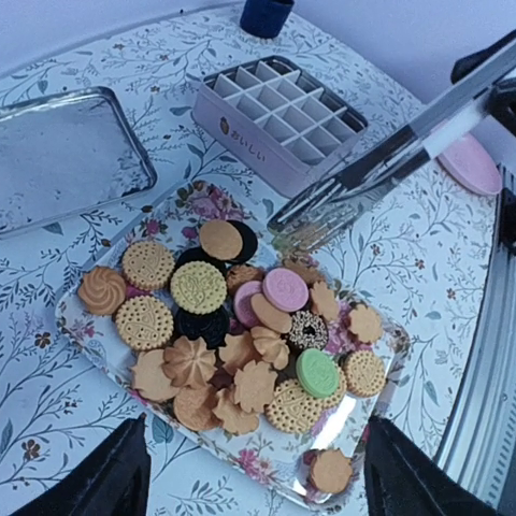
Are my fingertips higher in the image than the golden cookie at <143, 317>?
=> No.
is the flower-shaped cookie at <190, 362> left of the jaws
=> Yes.
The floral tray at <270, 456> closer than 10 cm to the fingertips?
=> No.
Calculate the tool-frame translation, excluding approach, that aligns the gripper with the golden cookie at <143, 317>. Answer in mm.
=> 93 mm left and 83 mm down.
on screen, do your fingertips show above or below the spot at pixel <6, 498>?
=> Above.
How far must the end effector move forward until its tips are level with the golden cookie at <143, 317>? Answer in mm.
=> 173 mm.
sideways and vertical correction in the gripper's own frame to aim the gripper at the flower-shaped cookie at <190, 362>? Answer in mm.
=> 50 mm left and 101 mm down.
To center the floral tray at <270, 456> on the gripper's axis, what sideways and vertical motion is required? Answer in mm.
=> 11 mm right and 182 mm down.
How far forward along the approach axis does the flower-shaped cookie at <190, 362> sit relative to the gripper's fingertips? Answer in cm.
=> 14.1 cm.
